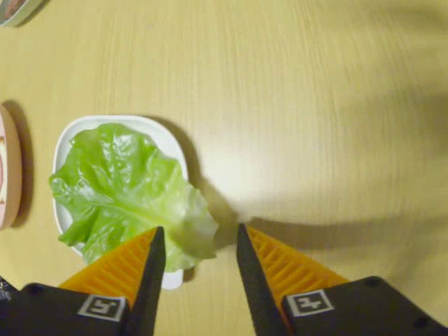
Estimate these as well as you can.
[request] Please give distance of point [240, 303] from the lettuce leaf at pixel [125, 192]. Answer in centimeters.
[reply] I'd say 14 cm.
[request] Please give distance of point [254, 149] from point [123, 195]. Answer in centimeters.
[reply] I'd say 11 cm.
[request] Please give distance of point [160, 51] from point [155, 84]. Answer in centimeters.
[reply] I'd say 4 cm.
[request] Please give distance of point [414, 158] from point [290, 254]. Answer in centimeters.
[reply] I'd say 12 cm.
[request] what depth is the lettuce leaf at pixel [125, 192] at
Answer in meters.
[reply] 0.19 m, roughly.
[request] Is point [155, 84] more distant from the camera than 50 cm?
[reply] no
